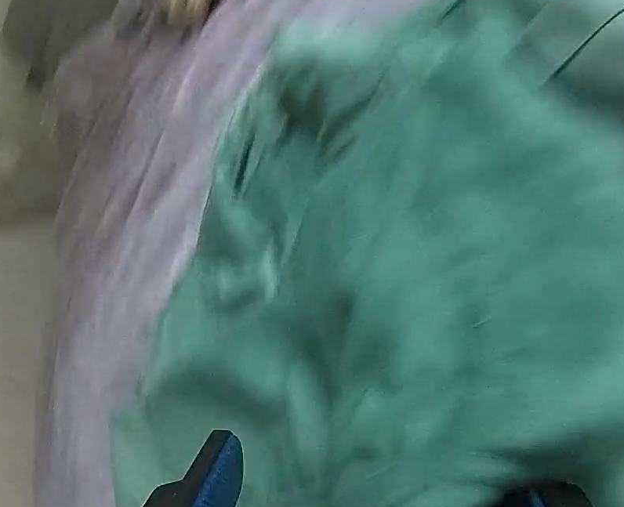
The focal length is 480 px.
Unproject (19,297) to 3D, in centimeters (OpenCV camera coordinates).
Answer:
(-132.0, 15.5, 186.7)

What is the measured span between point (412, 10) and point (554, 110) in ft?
0.342

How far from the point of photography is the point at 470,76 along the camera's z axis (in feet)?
0.508

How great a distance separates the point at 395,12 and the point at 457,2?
54 mm

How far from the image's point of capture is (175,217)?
42.3 centimetres

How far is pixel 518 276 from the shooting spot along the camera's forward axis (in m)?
0.117

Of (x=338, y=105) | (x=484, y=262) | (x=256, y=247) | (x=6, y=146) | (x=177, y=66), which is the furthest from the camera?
(x=6, y=146)

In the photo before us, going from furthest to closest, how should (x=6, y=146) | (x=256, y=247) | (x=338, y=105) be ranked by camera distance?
1. (x=6, y=146)
2. (x=256, y=247)
3. (x=338, y=105)

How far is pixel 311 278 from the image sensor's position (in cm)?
19.4

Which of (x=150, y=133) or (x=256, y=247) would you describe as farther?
(x=150, y=133)

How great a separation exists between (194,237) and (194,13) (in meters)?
0.368

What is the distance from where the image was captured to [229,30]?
44.1 centimetres

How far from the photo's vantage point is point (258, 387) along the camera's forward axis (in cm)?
22.6

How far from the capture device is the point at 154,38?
2.724 ft

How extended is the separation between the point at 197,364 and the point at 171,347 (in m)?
0.052

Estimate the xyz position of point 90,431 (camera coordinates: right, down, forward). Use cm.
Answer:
(-25.1, 18.8, 46.9)

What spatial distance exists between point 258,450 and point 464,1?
0.217 m

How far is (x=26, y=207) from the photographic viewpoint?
189.5 centimetres

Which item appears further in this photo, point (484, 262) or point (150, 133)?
point (150, 133)

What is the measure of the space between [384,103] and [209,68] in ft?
1.067

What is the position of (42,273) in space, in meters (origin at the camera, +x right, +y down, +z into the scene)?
(-1.264, 0.060, 2.002)

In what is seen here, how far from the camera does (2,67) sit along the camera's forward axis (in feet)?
4.701

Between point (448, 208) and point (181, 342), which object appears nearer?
point (448, 208)
